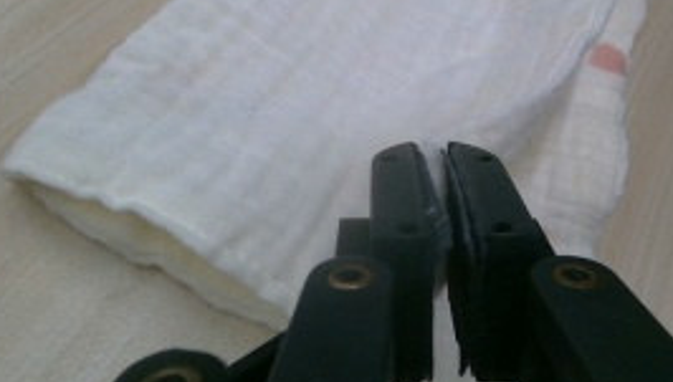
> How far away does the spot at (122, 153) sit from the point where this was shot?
11.4 cm
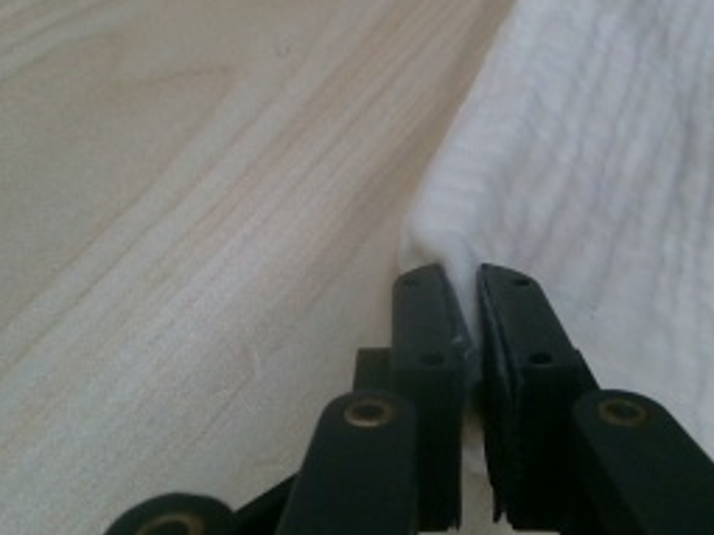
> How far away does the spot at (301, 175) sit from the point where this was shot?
13.2 cm
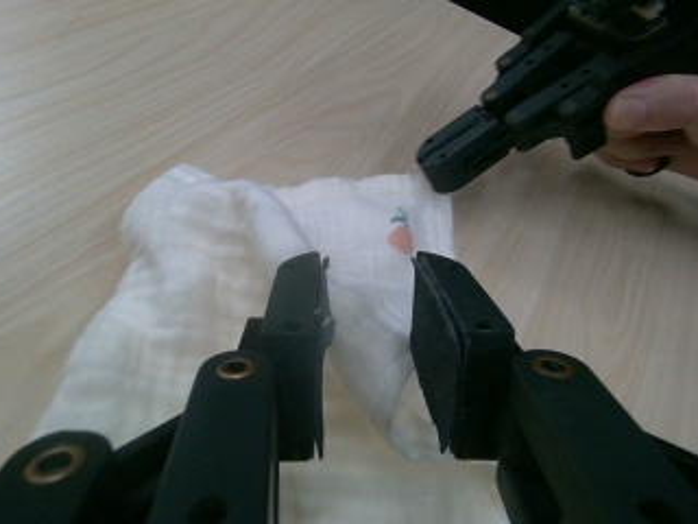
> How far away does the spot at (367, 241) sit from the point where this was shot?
20.1 cm
